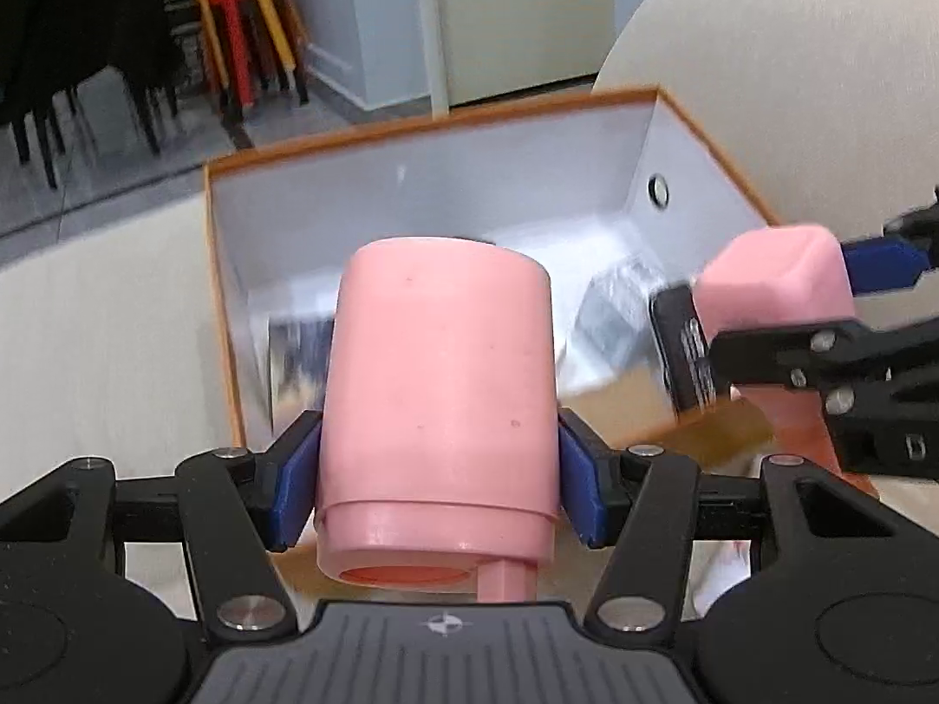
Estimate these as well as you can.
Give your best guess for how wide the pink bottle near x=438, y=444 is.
approx. 4.4 cm

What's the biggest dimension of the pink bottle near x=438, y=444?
approx. 6.9 cm

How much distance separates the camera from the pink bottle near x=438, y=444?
approx. 10.8 cm

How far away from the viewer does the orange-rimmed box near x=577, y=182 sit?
approx. 43.5 cm

